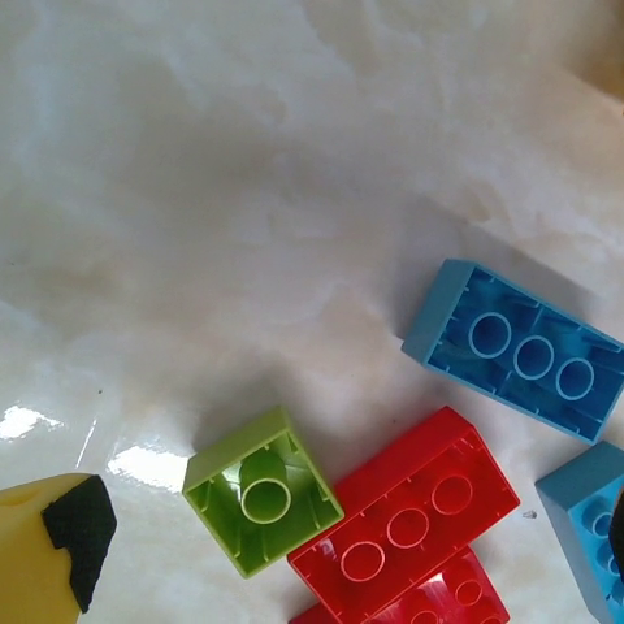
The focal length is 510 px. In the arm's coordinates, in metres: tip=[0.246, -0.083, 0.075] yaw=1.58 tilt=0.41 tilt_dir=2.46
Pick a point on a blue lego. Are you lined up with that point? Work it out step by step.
Blue lego: at (484, 332)
Going straight down, the gripper lands at: (301, 400)
Gap right in the image ≈ 0.050 m
Gap up in the image ≈ 0.023 m
Image right, in the arm's axes = (cos(yaw), sin(yaw)) = (cos(1.58), sin(1.58)) = (-0.009, 1.000)
Image up, in the arm's axes = (-sin(yaw), cos(yaw)) = (-1.000, -0.009)
Move = gap right · image right + gap up · image up = 0.050 · (-0.009, 1.000) + 0.023 · (-1.000, -0.009) = (-0.023, 0.050) m
New position = tip + move = (0.246, -0.083) + (-0.023, 0.050) = (0.223, -0.033) m
Length of the move = √((-0.023)² + 0.050²) = 0.055 m
Lined up (within 0.02 m)? 0.055 ≥ 0.02, so no
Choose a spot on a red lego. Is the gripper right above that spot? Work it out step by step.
Red lego: at (429, 494)
Going straight down, the gripper lands at: (301, 400)
Gap right in the image ≈ 0.034 m
Gap up in the image ≈ -0.024 m
Image right, in the arm's axes = (cos(yaw), sin(yaw)) = (cos(1.58), sin(1.58)) = (-0.009, 1.000)
Image up, in the arm's axes = (-sin(yaw), cos(yaw)) = (-1.000, -0.009)
Move = gap right · image right + gap up · image up = 0.034 · (-0.009, 1.000) + (-0.024) · (-1.000, -0.009) = (0.024, 0.034) m
New position = tip + move = (0.246, -0.083) + (0.024, 0.034) = (0.270, -0.049) m
Length of the move = √(0.024² + 0.034²) = 0.042 m
Lined up (within 0.02 m)? 0.042 ≥ 0.02, so no
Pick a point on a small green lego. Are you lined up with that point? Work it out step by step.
Small green lego: at (255, 488)
Going straight down, the gripper lands at: (301, 400)
Gap right in the image ≈ -0.015 m
Gap up in the image ≈ -0.021 m
Image right, in the arm's axes = (cos(yaw), sin(yaw)) = (cos(1.58), sin(1.58)) = (-0.009, 1.000)
Image up, in the arm's axes = (-sin(yaw), cos(yaw)) = (-1.000, -0.009)
Move = gap right · image right + gap up · image up = -0.015 · (-0.009, 1.000) + (-0.021) · (-1.000, -0.009) = (0.021, -0.015) m
New position = tip + move = (0.246, -0.083) + (0.021, -0.015) = (0.267, -0.098) m
Length of the move = √(0.021² + (-0.015)²) = 0.026 m
Lined up (within 0.02 m)? 0.026 ≥ 0.02, so no
